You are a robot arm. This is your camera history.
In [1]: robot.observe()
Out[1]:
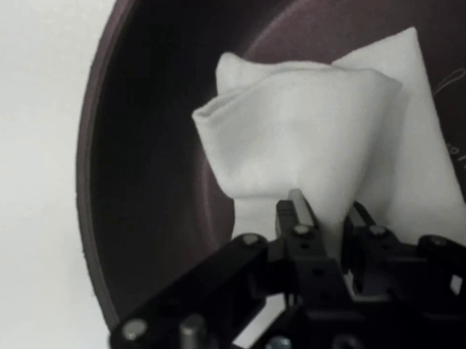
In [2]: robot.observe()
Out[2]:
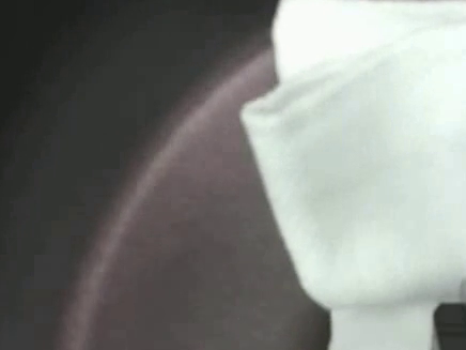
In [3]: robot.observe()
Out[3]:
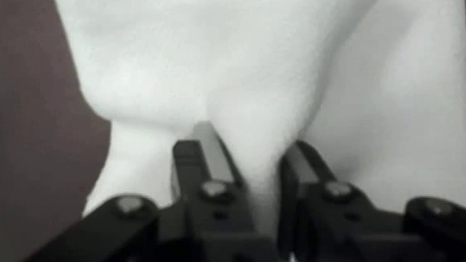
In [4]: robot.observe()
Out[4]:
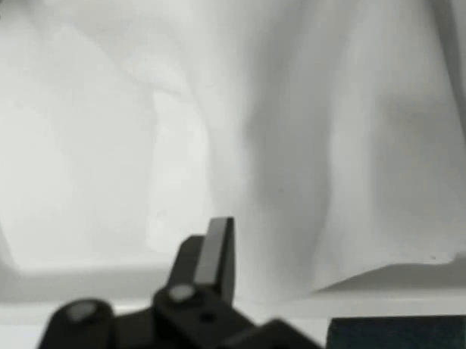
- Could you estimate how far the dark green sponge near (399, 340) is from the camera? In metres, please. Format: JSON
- {"result_m": 0.250}
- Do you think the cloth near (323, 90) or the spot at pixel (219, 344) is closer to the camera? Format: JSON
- {"result": "spot at pixel (219, 344)"}
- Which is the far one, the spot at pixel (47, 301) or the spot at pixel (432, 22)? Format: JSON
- {"result": "spot at pixel (47, 301)"}
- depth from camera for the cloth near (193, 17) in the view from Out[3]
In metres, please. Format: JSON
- {"result_m": 0.153}
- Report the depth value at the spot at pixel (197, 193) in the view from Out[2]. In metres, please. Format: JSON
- {"result_m": 0.200}
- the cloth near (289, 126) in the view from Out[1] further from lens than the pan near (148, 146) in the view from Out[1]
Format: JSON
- {"result": false}
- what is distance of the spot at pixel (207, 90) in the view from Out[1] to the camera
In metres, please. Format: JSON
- {"result_m": 0.191}
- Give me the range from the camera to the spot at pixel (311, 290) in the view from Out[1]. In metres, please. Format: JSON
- {"result_m": 0.091}
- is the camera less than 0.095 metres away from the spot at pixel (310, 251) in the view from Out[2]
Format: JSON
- {"result": false}
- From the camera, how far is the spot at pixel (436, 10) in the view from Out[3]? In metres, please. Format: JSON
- {"result_m": 0.170}
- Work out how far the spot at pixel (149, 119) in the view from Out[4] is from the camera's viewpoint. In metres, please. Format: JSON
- {"result_m": 0.266}
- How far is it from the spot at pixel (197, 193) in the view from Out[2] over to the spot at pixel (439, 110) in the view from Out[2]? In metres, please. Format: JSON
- {"result_m": 0.072}
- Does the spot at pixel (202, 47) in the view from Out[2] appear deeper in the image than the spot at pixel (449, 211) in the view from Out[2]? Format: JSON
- {"result": true}
